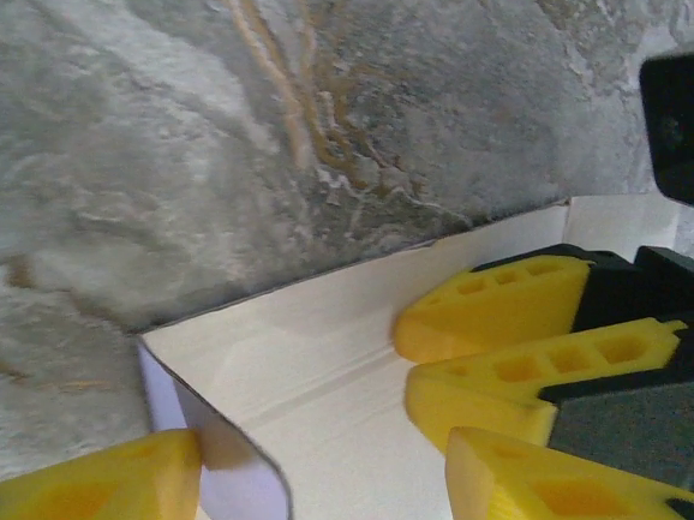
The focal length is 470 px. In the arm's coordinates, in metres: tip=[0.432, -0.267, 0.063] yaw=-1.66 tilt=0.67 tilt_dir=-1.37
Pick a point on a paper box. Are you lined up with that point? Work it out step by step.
Paper box: pixel (331, 480)
Spot straight below the gripper: (225, 375)
Gap right in the picture ≈ 0.039 m
Gap up in the picture ≈ -0.054 m
Picture right, in the arm's axes = (cos(yaw), sin(yaw)) = (cos(-1.66), sin(-1.66)) = (-0.089, -0.996)
Picture up, in the arm's axes = (-sin(yaw), cos(yaw)) = (0.996, -0.089)
Move = gap right · picture right + gap up · picture up = 0.039 · (-0.089, -0.996) + (-0.054) · (0.996, -0.089) = (-0.057, -0.034) m
Target = tip + move = (0.432, -0.267) + (-0.057, -0.034) = (0.375, -0.301) m
Length of the move = √((-0.057)² + (-0.034)²) = 0.066 m
Lined up (within 0.02 m)? 0.066 ≥ 0.02, so no
